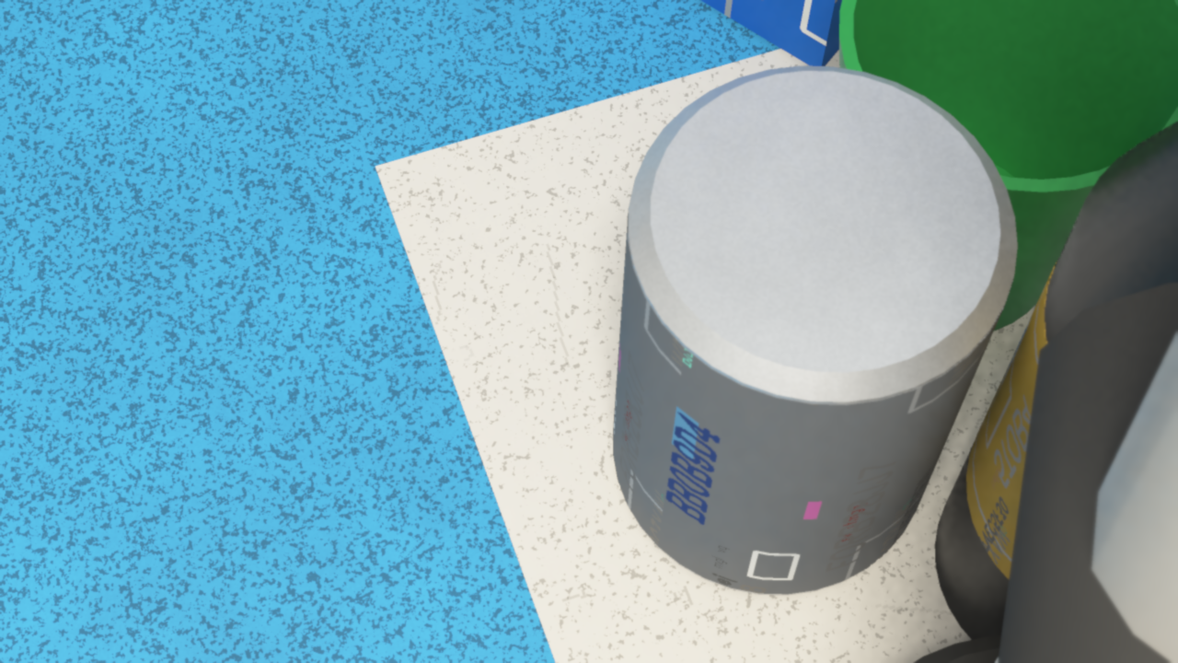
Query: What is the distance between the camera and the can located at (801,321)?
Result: about 0.363 m
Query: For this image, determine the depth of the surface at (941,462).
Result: about 0.471 m
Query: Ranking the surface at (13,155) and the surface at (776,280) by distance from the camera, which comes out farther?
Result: the surface at (13,155)
